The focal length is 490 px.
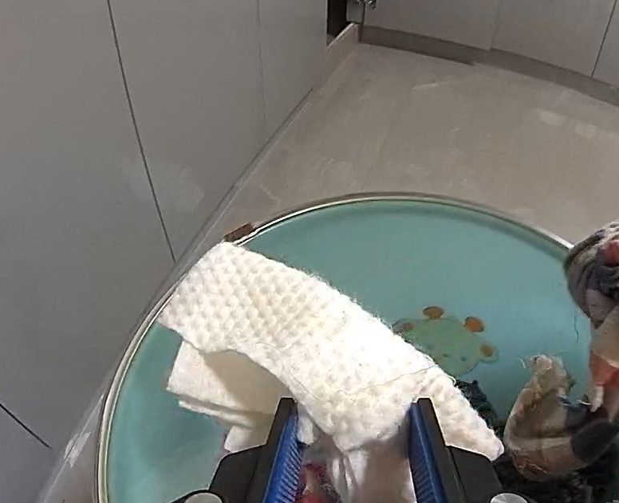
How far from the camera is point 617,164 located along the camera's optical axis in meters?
1.276

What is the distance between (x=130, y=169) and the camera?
0.676m

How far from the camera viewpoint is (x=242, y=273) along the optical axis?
143mm

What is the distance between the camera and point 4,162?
445 millimetres

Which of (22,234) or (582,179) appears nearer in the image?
(22,234)

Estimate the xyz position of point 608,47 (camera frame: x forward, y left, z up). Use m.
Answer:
(1.341, -0.984, 0.720)

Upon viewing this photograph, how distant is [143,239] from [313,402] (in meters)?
0.705

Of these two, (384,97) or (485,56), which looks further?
(485,56)

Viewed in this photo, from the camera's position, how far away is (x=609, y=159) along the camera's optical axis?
4.240 feet

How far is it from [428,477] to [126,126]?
65.5 cm

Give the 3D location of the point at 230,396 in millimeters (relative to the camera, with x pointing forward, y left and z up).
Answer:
(123, 21, -37)

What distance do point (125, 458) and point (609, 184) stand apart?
1.431 meters

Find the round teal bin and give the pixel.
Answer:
[161,375]

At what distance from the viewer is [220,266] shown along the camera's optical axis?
5.75 inches

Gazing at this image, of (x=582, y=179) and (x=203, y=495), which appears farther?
(x=582, y=179)

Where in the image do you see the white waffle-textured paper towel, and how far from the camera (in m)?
[305, 328], 0.126 m

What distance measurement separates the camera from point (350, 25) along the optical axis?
162.1 cm

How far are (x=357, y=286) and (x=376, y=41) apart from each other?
1.649m

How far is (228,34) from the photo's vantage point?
81.2cm
